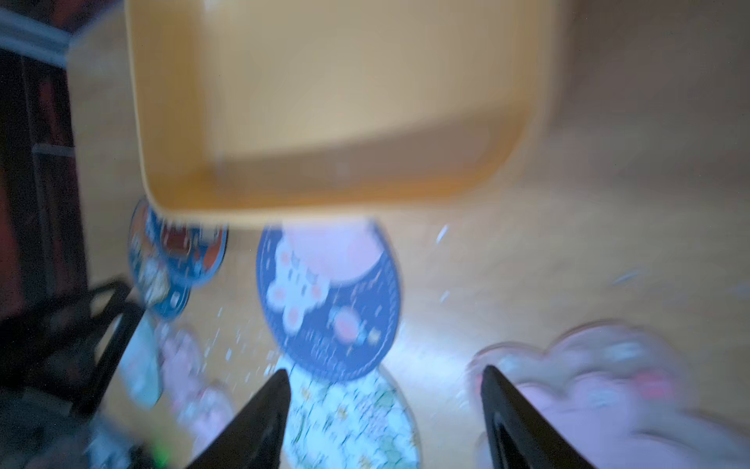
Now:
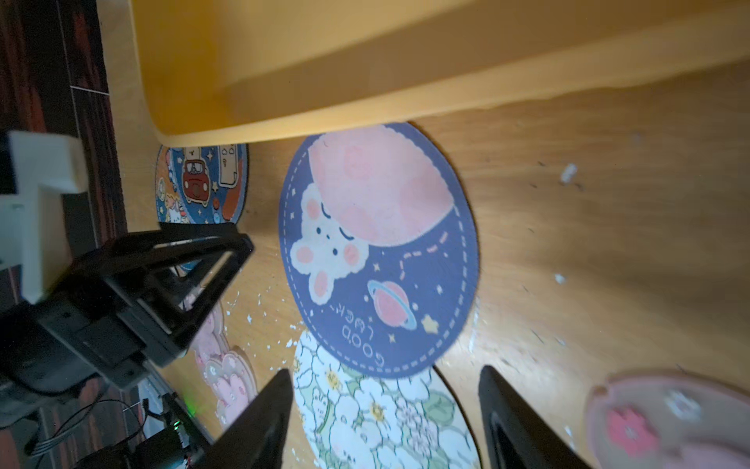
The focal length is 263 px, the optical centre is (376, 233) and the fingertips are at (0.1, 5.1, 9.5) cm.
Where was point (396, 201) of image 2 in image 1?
[347, 249]
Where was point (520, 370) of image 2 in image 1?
[431, 358]
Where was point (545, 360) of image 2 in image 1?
[444, 348]
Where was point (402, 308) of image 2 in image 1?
[356, 325]
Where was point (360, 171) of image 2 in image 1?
[320, 228]
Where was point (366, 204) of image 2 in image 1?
[326, 252]
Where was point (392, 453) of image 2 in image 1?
[355, 443]
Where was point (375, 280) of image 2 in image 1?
[336, 306]
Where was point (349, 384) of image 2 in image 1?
[321, 392]
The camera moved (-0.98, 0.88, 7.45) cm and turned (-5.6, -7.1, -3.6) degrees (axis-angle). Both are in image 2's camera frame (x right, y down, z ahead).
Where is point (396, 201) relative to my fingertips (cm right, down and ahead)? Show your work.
In image 1: (347, 249)
Lens distortion: small, but non-square pixels can throw off triangulation
Depth: about 16.7 cm
Right of the camera = (x - centre x) * depth / focal length = (396 - 376) * 16.7 / 263 = 1.3 cm
Down from the camera = (y - centre y) * depth / focal length = (201 - 233) * 16.7 / 263 = -2.0 cm
From the fingertips = (right, down, depth) - fingertips = (1.3, -2.0, 16.7) - (0.1, 5.1, 9.5) = (1.2, -7.1, 7.2) cm
Between the fingers? no
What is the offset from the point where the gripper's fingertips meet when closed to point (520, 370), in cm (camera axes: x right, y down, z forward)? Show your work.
In image 1: (431, 358)
Lens distortion: small
Corrected for the turn = (431, 358) rotated by (5.6, 7.1, 3.6) degrees = (456, 335)
Parallax in x = 456 - 520 = -64 px
Pixels from centre = 456 - 376 = 80 px
Depth = (focal length * move right - pixels from centre * move ahead) / parallax = (263 * (-0.98) - 80 * 7.45) / (-64) = (-257.74 - 596) / (-64) = -853.74 / (-64) = 13.3 cm
Right of the camera: about 7.3 cm
Down from the camera: about 6.5 cm
From the fingertips = (right, down, depth) - fingertips = (7.3, 6.5, 13.3) - (0.1, 5.1, 9.5) = (7.2, 1.4, 3.8) cm
Between the fingers? no
